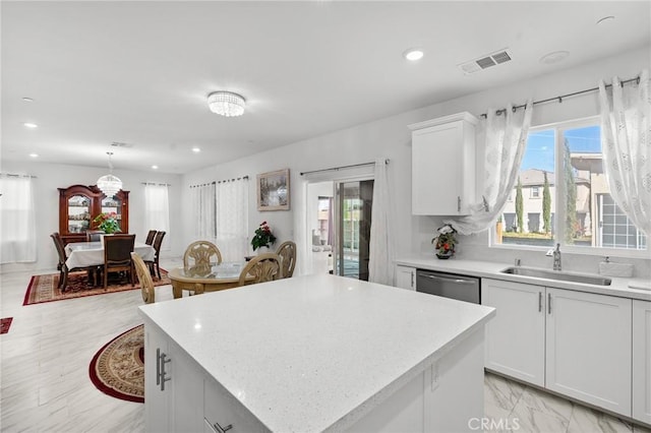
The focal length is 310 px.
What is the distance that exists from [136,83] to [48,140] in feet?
11.3

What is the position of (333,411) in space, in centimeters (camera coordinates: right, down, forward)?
(2, 45, 71)

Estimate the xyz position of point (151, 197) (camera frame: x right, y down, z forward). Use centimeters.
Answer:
(-488, -53, 860)

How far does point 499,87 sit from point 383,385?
3.14 m

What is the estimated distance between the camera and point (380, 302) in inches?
62.8

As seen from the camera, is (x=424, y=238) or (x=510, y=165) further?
(x=424, y=238)

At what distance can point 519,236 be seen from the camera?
2986 millimetres

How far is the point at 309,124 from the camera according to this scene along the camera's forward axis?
4223mm

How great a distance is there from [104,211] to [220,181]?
3.40 metres

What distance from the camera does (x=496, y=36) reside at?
7.02ft

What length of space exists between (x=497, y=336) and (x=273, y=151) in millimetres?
4550

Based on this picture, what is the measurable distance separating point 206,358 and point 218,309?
525mm

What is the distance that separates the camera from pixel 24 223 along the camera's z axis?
22.5 feet

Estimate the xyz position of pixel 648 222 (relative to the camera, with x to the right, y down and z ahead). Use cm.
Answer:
(227, 4, 216)

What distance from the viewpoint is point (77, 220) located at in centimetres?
756

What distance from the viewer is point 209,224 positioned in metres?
7.40

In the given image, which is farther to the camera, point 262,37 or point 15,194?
point 15,194

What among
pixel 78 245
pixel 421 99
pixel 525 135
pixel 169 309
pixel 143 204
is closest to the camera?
pixel 169 309

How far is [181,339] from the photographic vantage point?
1.12 m

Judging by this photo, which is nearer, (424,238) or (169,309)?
(169,309)

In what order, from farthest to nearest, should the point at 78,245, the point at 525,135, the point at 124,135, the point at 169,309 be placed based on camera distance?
the point at 78,245
the point at 124,135
the point at 525,135
the point at 169,309

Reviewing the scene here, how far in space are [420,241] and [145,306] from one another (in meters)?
2.85

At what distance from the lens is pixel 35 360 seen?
9.31 ft
